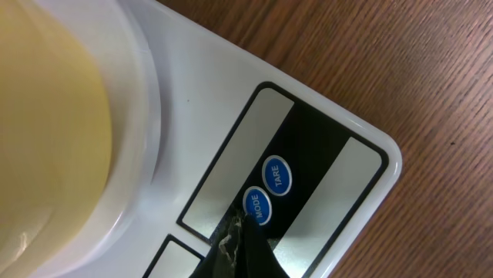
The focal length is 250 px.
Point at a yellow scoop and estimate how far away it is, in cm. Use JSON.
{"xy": [55, 123], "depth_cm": 9.5}
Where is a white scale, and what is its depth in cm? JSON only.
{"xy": [243, 115], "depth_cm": 9.7}
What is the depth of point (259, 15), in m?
0.118
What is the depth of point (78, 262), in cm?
10.1
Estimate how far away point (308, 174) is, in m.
0.094
